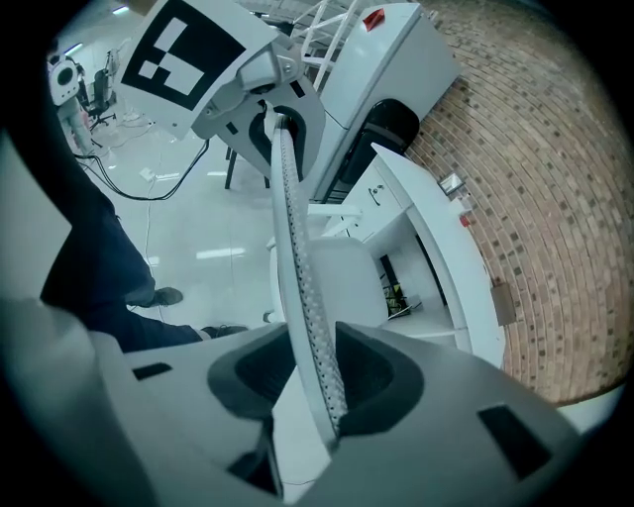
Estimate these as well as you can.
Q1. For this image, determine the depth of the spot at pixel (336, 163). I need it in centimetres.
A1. 94.3 centimetres

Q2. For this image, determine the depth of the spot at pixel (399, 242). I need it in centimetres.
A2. 95.8 centimetres

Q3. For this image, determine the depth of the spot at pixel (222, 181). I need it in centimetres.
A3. 102.7 centimetres

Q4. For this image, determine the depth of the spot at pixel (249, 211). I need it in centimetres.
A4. 100.8 centimetres

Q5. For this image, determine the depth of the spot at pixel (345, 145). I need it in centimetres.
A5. 81.3 centimetres

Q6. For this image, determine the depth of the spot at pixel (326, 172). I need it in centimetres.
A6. 100.2 centimetres

